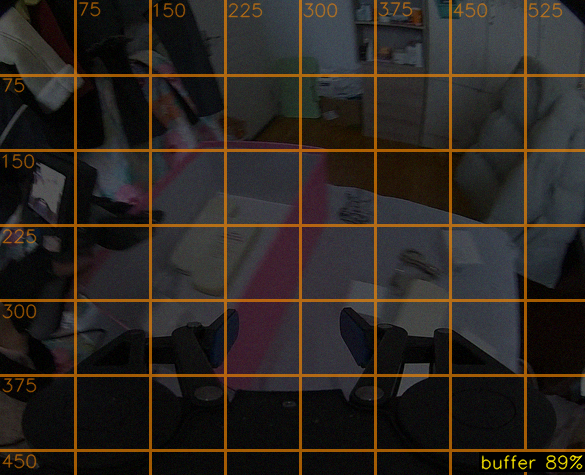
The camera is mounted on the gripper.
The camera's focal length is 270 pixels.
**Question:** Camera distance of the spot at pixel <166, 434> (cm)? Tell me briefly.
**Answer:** About 4.1 centimetres.

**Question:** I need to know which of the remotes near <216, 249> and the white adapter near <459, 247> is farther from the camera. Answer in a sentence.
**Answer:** The remotes are the farther one.

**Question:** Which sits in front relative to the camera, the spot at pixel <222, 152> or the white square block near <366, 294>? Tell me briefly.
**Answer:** The white square block near <366, 294>, it seems.

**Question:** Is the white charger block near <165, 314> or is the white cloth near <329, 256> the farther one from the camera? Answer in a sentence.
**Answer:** The white cloth, it's more distant.

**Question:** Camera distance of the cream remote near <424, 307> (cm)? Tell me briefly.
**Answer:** 26.8 centimetres from the camera.

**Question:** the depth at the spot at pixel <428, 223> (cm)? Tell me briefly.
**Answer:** Around 36.0 centimetres.

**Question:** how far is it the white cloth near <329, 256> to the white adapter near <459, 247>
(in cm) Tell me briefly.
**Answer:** About 17.4 centimetres.

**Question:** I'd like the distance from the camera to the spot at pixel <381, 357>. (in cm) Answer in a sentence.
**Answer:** Its depth is about 7.2 centimetres.

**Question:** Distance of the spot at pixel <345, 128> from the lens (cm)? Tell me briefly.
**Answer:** Around 203.9 centimetres.

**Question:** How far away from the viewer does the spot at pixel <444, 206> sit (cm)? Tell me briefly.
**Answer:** Roughly 136.5 centimetres from the viewpoint.

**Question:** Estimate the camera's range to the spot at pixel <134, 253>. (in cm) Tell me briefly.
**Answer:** Looks like 31.8 centimetres.

